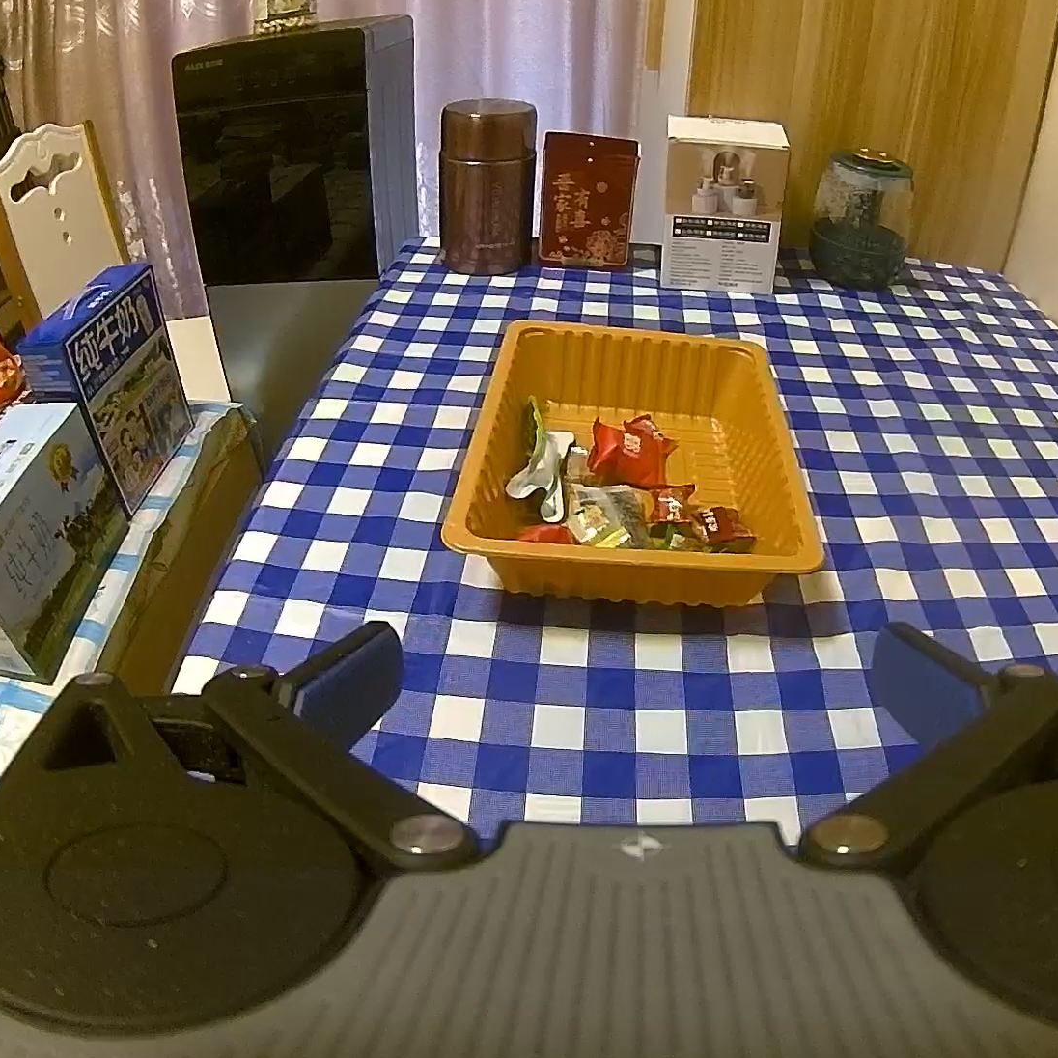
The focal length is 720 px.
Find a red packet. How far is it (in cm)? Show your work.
Pixel: (589, 200)
Opposite edges: (542, 198), (632, 204)
Span in the image = √((632 - 542)² + (204 - 198)²) = 90 px
Real span ≈ 10.6 cm
Depth = focal length · real span / span in the image = 720 · 10.6 / 90 = 84.8 cm
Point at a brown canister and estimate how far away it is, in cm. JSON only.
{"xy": [486, 185], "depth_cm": 77.0}
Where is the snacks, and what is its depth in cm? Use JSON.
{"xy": [630, 494], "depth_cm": 50.9}
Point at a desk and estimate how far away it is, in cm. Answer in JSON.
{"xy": [997, 441], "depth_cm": 62.6}
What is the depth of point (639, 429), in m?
0.570
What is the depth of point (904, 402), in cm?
66.9
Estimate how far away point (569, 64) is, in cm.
151.6
